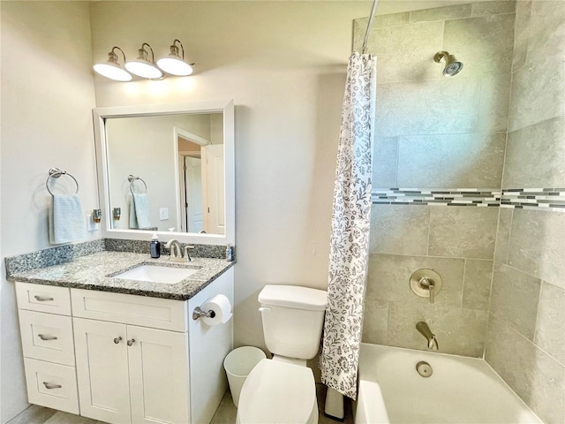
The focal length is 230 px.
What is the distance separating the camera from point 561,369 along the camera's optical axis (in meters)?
0.91

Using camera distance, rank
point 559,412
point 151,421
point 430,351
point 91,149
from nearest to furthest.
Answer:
point 559,412 < point 151,421 < point 430,351 < point 91,149

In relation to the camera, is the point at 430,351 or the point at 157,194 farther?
the point at 157,194

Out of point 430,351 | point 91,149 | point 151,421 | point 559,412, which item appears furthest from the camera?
point 91,149

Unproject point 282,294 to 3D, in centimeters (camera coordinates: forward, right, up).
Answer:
(140, 0, -50)

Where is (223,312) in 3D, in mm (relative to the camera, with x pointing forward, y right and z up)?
(1212, -310, -529)

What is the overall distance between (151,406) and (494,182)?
2.19 meters

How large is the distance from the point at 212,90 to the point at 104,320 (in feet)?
4.90

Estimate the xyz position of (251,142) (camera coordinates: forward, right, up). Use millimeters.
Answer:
(1525, -208, 461)

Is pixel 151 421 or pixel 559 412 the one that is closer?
pixel 559 412

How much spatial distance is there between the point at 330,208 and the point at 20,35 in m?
2.01

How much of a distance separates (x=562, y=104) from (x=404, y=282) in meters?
1.07

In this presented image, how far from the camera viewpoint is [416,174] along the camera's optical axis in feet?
4.44

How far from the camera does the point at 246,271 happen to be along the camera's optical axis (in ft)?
5.28

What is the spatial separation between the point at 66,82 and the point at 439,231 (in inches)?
100

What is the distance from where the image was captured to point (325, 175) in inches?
57.4

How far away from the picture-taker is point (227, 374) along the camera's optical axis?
4.69ft

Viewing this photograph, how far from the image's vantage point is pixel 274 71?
1.47 meters

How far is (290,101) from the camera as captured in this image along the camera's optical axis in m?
1.46

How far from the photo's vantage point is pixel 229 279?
156 cm

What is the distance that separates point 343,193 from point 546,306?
98cm

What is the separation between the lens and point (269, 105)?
1488 millimetres
